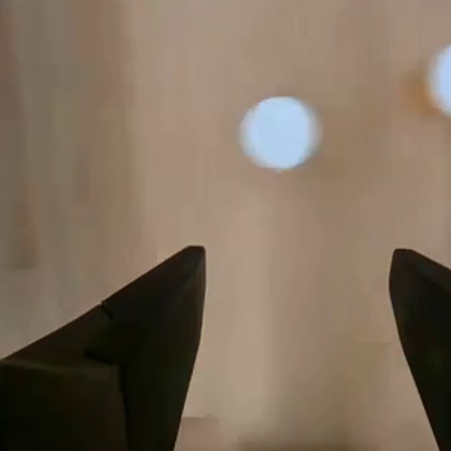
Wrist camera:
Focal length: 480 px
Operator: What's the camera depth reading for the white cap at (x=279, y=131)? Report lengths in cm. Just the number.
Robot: 29.5
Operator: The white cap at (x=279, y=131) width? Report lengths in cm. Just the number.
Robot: 4.5
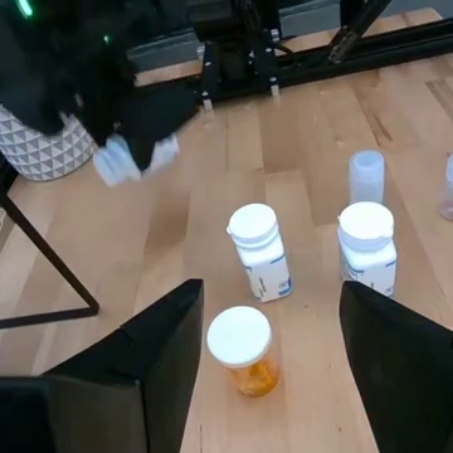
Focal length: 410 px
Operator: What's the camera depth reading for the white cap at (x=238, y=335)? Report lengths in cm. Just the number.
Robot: 28.6
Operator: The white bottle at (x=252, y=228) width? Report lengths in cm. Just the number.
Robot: 3.6
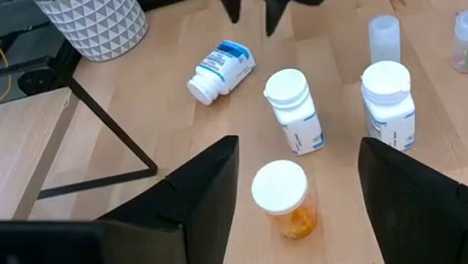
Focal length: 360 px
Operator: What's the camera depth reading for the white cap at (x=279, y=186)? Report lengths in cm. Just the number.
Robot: 28.6
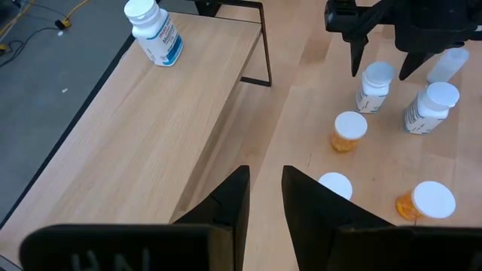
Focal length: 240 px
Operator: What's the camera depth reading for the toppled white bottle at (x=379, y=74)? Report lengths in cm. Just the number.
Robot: 36.7
